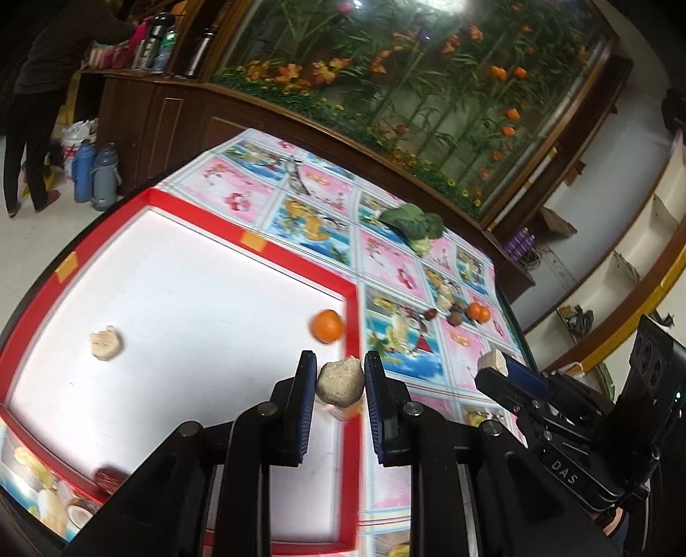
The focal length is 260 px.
Where in the image do you see the tray, and how far from the camera (in m)? Write "can't see it" for anything that's not in the picture. (x=266, y=253), 0.256 meters
